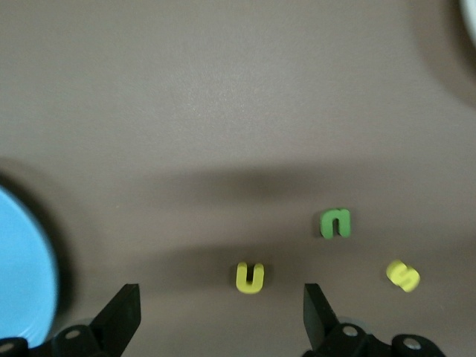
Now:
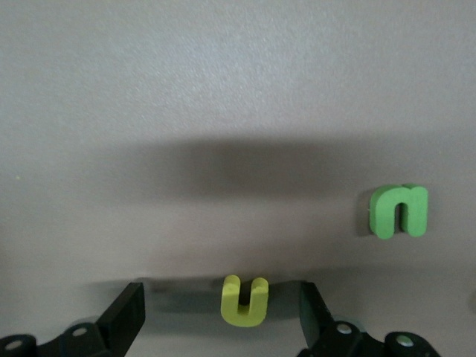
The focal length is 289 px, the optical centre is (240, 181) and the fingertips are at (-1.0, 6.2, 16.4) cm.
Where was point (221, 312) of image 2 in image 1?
[236, 284]
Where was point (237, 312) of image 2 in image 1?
[245, 284]
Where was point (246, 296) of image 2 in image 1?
[251, 274]
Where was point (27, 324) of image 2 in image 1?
[114, 288]
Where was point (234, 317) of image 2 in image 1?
[243, 287]
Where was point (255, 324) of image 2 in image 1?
[256, 291]
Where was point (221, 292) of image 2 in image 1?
[235, 273]
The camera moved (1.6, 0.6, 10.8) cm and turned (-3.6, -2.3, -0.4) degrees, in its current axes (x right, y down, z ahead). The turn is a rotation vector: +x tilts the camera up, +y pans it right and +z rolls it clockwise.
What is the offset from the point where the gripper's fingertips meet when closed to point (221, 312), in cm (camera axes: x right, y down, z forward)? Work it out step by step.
Match in image 1: (236, 284)
Lens distortion: small
Without the rotation = (236, 284) rotated by (3.6, 2.3, 0.4) degrees = (247, 264)
Disparity in y = 264 - 312 = -48 px
Pixels from centre = 264 - 181 = 83 px
Depth = (focal length * move down - pixels from centre * move ahead) / disparity = (289 * 0.6 - 83 * 10.8) / (-48) = (173.4 - 896.4) / (-48) = -723 / (-48) = 15.1 cm
Right of the camera = (x - centre x) * depth / focal length = (221 - 240) * 15.1 / 289 = -1.0 cm
Down from the camera = (y - centre y) * depth / focal length = (312 - 181) * 15.1 / 289 = 6.8 cm
From the fingertips = (right, down, depth) - fingertips = (-1.0, 6.8, 15.1) - (-1.0, 6.2, 16.4) = (0.0, 0.6, -1.3) cm
Would the fingertips close on that exact spot? yes
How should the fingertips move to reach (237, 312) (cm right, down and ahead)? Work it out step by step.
Match in image 1: (245, 284)
Lens distortion: small
Without the rotation = (245, 284) rotated by (3.6, 2.3, 0.4) degrees = (256, 264)
Disparity in y = 264 - 312 = -48 px
Pixels from centre = 264 - 181 = 83 px
Depth = (focal length * move down - pixels from centre * move ahead) / disparity = (289 * 0.6 - 83 * 10.8) / (-48) = (173.4 - 896.4) / (-48) = -723 / (-48) = 15.1 cm
Right of the camera = (x - centre x) * depth / focal length = (237 - 240) * 15.1 / 289 = -0.2 cm
Down from the camera = (y - centre y) * depth / focal length = (312 - 181) * 15.1 / 289 = 6.8 cm
From the fingertips = (right, down, depth) - fingertips = (-0.2, 6.8, 15.1) - (-1.0, 6.2, 16.4) = (0.8, 0.6, -1.3) cm
Would the fingertips close on that exact spot? yes
